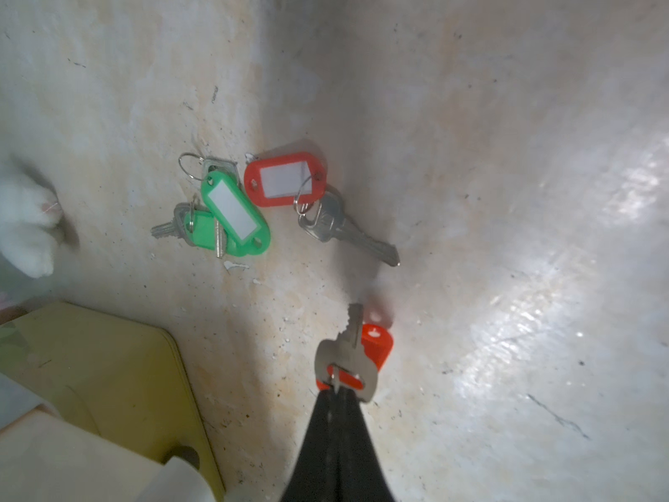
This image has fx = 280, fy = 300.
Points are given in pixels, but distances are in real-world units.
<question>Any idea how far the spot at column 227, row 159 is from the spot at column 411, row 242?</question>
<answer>10.3 cm</answer>
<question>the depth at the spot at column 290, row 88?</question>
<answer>12.1 cm</answer>
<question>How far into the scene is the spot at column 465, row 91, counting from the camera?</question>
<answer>9.7 cm</answer>
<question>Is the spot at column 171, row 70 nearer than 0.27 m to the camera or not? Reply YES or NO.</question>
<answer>YES</answer>
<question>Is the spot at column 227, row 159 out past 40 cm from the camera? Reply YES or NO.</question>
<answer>NO</answer>
